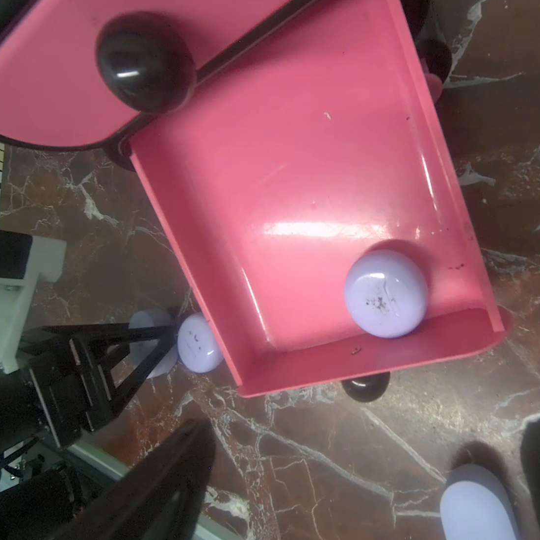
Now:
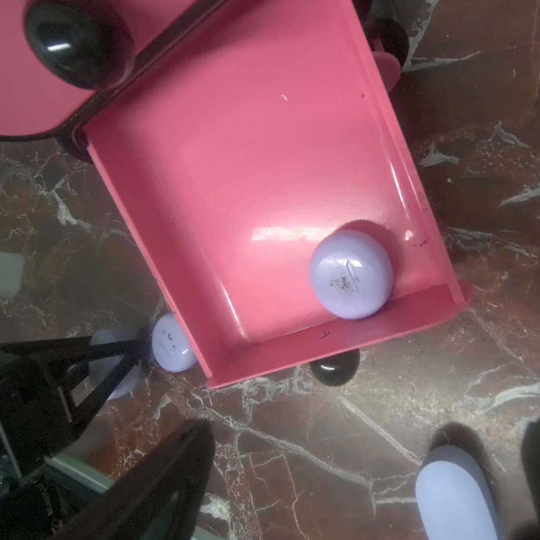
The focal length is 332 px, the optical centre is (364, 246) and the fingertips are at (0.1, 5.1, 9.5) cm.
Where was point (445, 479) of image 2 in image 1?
[470, 498]
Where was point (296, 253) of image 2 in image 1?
[331, 268]
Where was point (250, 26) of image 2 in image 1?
[296, 44]
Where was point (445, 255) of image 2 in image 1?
[486, 283]
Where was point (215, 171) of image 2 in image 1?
[253, 183]
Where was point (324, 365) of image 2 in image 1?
[354, 381]
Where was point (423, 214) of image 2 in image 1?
[467, 243]
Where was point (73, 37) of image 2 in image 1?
[142, 65]
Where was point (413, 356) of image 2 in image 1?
[440, 374]
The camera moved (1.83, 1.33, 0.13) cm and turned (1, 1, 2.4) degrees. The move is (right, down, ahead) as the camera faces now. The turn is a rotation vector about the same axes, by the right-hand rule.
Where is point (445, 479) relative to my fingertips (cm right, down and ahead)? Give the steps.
Same point in image 1: (470, 498)
Lens distortion: small
Without the rotation = (470, 498) rotated by (-1, -1, -2.4) degrees = (476, 501)
Disparity in x = 476 - 445 = 31 px
Pixels from centre = 476 - 364 = 112 px
Depth = (focal length * move right - pixels from centre * move ahead) / disparity = (332 * 1.83 - 112 * 0.13) / 31 = (607.56 - 14.56) / 31 = 593 / 31 = 19.1 cm
Right of the camera ~ 4.7 cm
Down from the camera ~ 12.6 cm
From the fingertips = (right, down, depth) - fingertips = (4.7, 12.6, 19.1) - (0.1, 5.1, 9.5) = (4.6, 7.5, 9.6) cm
Between the fingers? no
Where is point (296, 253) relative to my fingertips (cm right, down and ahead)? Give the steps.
Same point in image 1: (331, 268)
Lens distortion: small
Without the rotation = (331, 268) rotated by (-1, -1, -2.4) degrees = (326, 275)
Disparity in x = 326 - 296 = 30 px
Pixels from centre = 326 - 364 = -38 px
Depth = (focal length * move right - pixels from centre * move ahead) / disparity = (332 * 1.83 - (-38) * 0.13) / 30 = (607.56 - (-4.94)) / 30 = 612.5 / 30 = 20.4 cm
Right of the camera = (x - centre x) * depth / focal length = (296 - 364) * 20.4 / 332 = -4.2 cm
Down from the camera = (y - centre y) * depth / focal length = (253 - 246) * 20.4 / 332 = 0.4 cm
From the fingertips = (right, down, depth) - fingertips = (-4.2, 0.4, 20.4) - (0.1, 5.1, 9.5) = (-4.3, -4.7, 10.9) cm
Between the fingers? no
